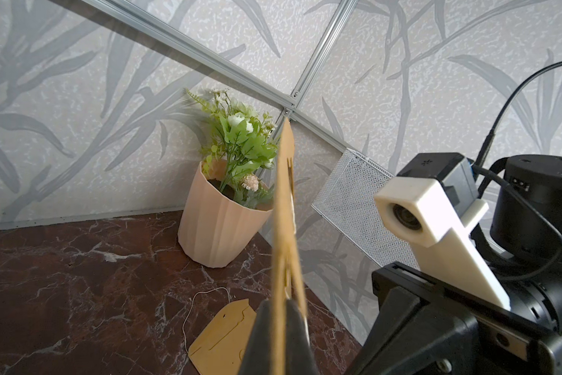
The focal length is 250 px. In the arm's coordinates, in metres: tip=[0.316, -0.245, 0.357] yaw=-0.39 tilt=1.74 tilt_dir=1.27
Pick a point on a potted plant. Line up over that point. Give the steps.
Potted plant: at (228, 207)
Where the gripper would land: (278, 313)
Gap right in the picture ~ -0.021 m
Gap up in the picture ~ 0.393 m
Picture right, in the arm's axes = (cos(yaw), sin(yaw)) = (cos(-0.39), sin(-0.39)) = (0.925, -0.380)
Picture up, in the arm's axes = (-sin(yaw), cos(yaw)) = (0.380, 0.925)
Move = gap right * picture right + gap up * picture up = -0.021 * (0.925, -0.380) + 0.393 * (0.380, 0.925) = (0.130, 0.372) m
New position = tip + move = (0.316, -0.245) + (0.130, 0.372) = (0.446, 0.127) m
Distance to move = sqrt(0.130**2 + 0.372**2) = 0.394 m
Already lined up (within 0.02 m)? 0.394 >= 0.02, so no
